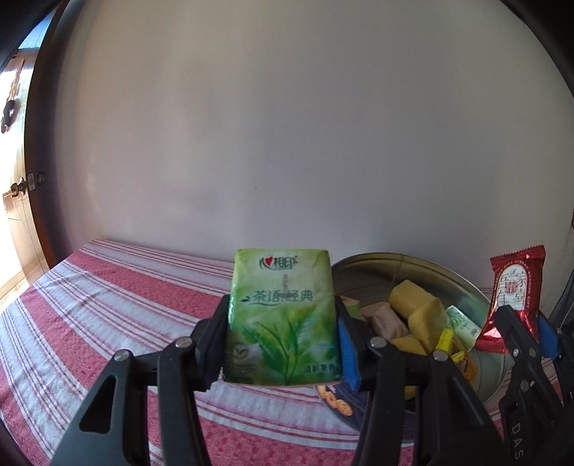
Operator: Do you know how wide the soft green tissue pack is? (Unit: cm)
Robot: 5.0
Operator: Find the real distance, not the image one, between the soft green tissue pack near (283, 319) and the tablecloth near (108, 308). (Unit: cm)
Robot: 31.1
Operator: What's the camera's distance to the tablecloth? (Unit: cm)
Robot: 24.6
